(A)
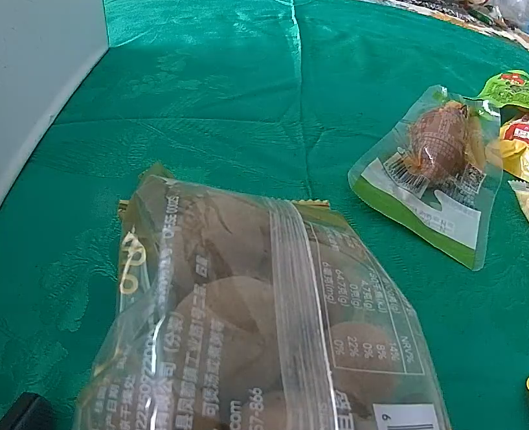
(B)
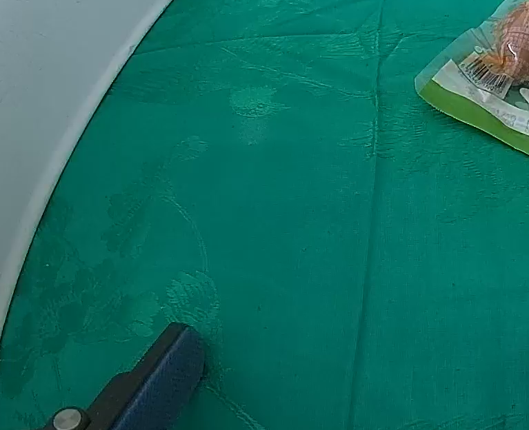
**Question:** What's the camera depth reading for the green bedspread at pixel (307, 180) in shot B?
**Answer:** 14.9 centimetres

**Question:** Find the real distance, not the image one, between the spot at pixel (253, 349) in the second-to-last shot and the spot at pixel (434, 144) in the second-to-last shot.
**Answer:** 15.1 centimetres

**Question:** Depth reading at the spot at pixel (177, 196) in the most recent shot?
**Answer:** 15.8 centimetres

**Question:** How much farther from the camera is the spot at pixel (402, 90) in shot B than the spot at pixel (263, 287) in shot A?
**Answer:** 7.7 centimetres

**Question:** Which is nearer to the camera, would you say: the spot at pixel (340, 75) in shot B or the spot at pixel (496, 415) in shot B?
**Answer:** The spot at pixel (496, 415) in shot B

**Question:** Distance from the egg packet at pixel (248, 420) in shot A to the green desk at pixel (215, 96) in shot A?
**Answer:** 20.0 centimetres

